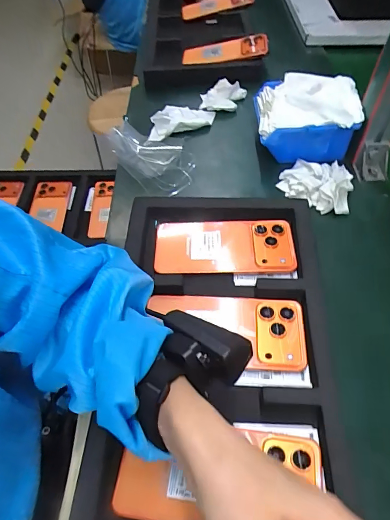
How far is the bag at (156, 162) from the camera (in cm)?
56.4
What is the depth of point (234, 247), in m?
0.43
